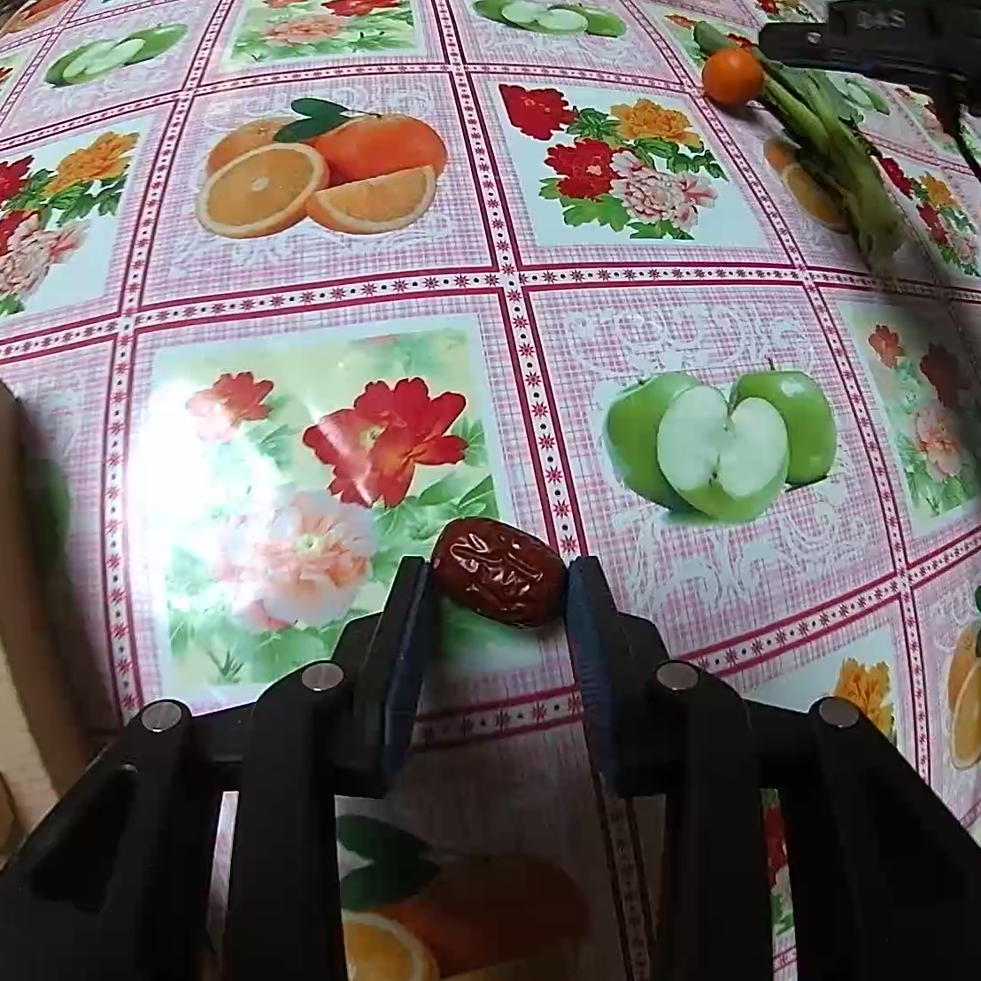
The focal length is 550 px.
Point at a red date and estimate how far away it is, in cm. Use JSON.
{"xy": [488, 565], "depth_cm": 11.6}
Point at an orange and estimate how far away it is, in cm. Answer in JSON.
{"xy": [261, 193], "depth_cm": 16.4}
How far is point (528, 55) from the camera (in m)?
0.216
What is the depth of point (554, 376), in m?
0.157
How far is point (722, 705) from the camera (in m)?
0.071
